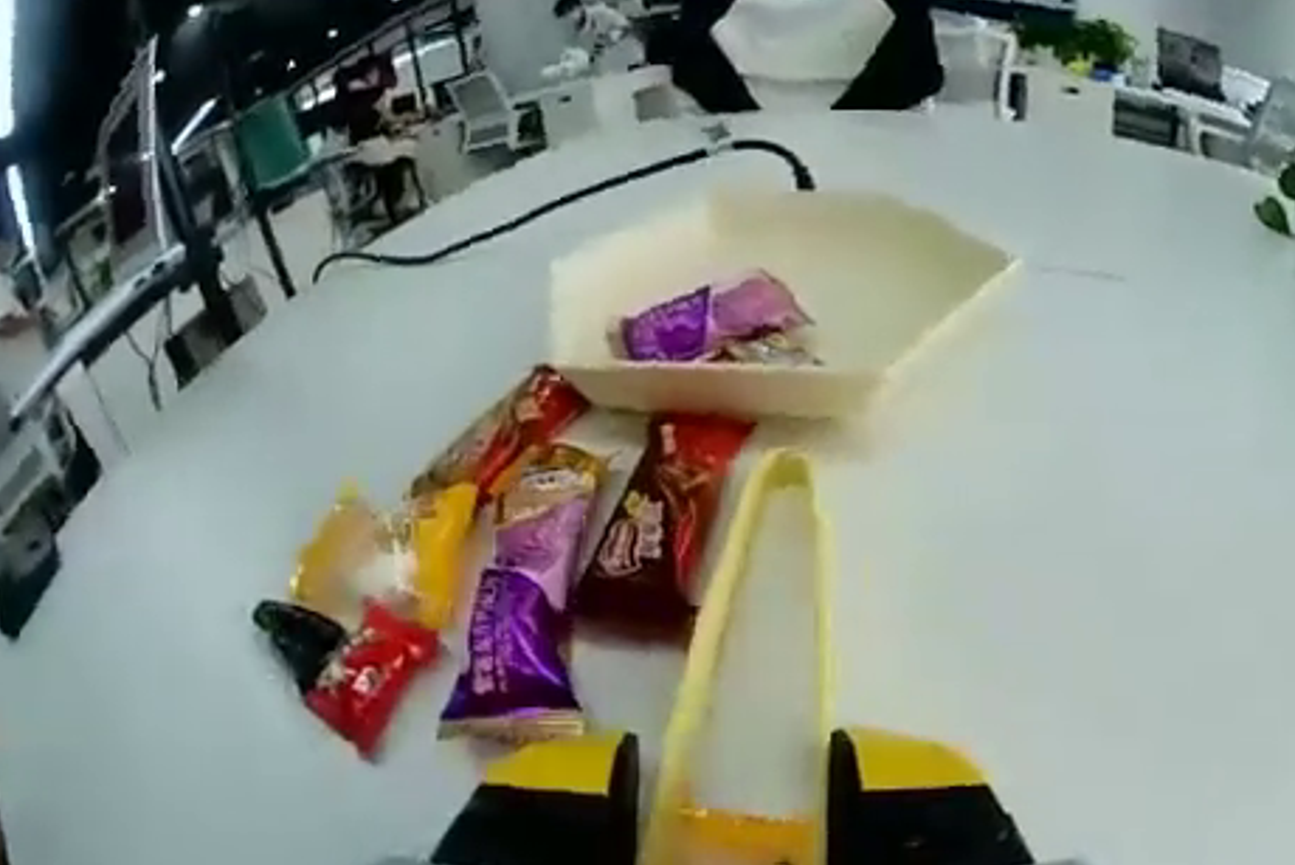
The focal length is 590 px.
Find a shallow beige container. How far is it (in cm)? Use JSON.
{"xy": [888, 274], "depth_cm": 27.2}
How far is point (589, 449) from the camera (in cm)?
21.4
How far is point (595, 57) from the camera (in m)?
3.353
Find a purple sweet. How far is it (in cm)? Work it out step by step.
Pixel: (688, 328)
Endpoints: (617, 350), (792, 295)
Apparent size = sqrt((792 - 617)^2 + (350 - 295)^2) = 183 px
Actual size: about 7.7 cm
Depth = focal length * actual size / apparent size = 590 * 7.7 / 183 = 24.8 cm
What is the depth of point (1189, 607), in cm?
12.7
